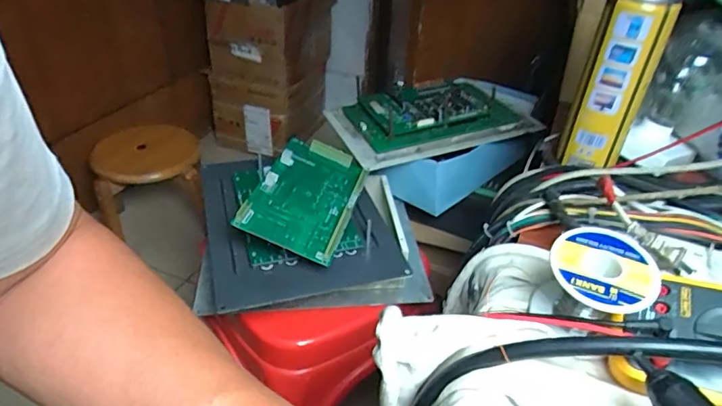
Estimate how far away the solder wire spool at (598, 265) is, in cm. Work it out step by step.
Opposite edges: (551, 269), (660, 270)
Actual size ≈ 7.3 cm
Apparent size = √((660 − 551)² + (270 − 269)²) = 109 px
Focal length ≈ 510 px
Distance from the camera = focal length × actual size ÷ apparent size = 510 × 7.3 ÷ 109 = 34.2 cm
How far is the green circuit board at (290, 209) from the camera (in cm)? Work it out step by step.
Opposite edges: (323, 142), (277, 246)
Actual size ≈ 14.4 cm
Apparent size = √((323 − 277)² + (246 − 142)²) = 114 px
Distance from the camera = focal length × actual size ÷ apparent size = 510 × 14.4 ÷ 114 = 64.4 cm
